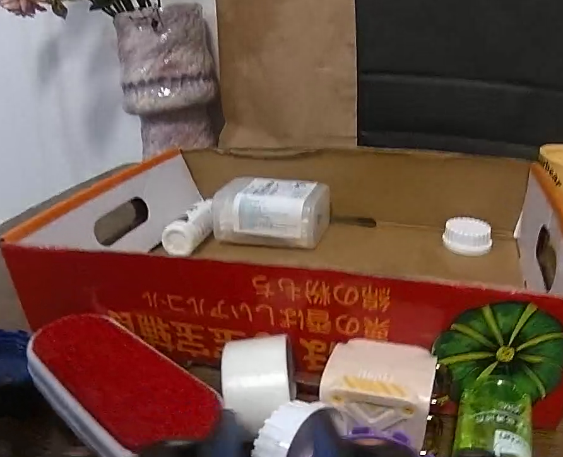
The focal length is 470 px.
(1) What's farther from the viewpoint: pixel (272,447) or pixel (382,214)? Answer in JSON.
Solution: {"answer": "pixel (382,214)"}
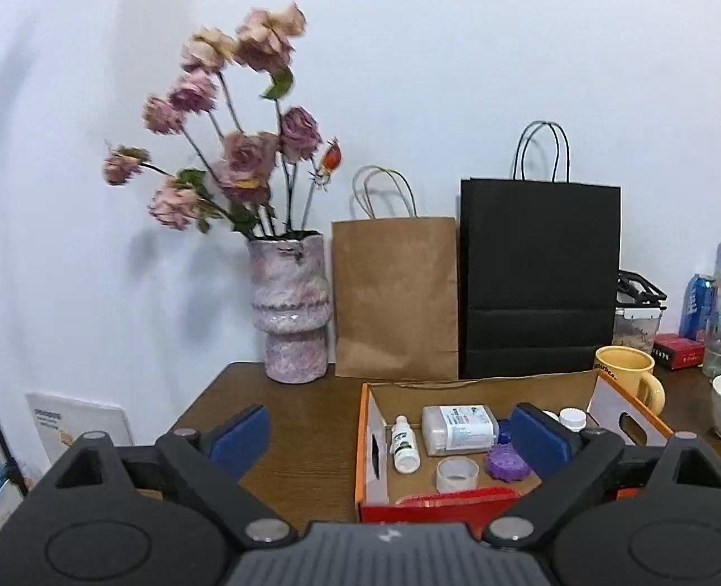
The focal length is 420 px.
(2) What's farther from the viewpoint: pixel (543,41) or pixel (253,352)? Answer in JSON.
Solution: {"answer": "pixel (253,352)"}
